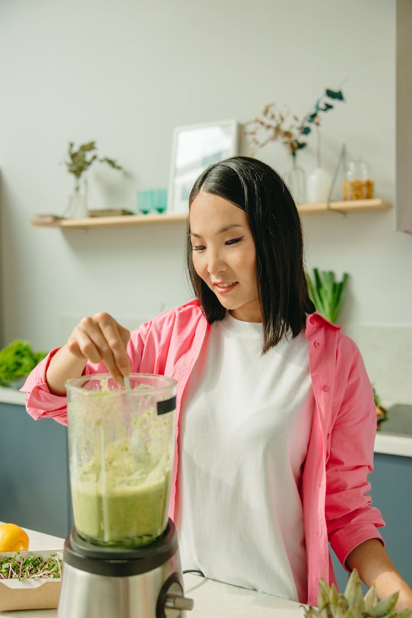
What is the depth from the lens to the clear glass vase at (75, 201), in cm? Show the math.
Opposite edges: (76, 181), (76, 219)
Physical span across the view ≈ 19.6 cm
Span in pixels = 219 - 181 = 38 px
Focal length ≈ 610 px
Distance from the camera = focal length × physical span / span in pixels = 610 × 19.6 / 38 = 314.6 cm
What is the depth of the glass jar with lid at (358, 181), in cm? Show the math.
Opposite edges: (357, 161), (357, 200)
Physical span across the view ≈ 16.0 cm
Span in pixels = 200 - 161 = 39 px
Distance from the camera = focal length × physical span / span in pixels = 610 × 16.0 / 39 = 250.3 cm
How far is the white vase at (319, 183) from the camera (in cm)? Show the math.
Opposite edges: (319, 167), (319, 203)
Physical span across the view ≈ 15.1 cm
Span in pixels = 203 - 167 = 36 px
Distance from the camera = focal length × physical span / span in pixels = 610 × 15.1 / 36 = 255.9 cm
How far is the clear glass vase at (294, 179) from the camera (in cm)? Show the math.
Opposite edges: (291, 154), (299, 204)
Physical span across the view ≈ 21.8 cm
Span in pixels = √((299 - 291)² + (204 - 154)²) = 51 px
Distance from the camera = focal length × physical span / span in pixels = 610 × 21.8 / 51 = 260.7 cm
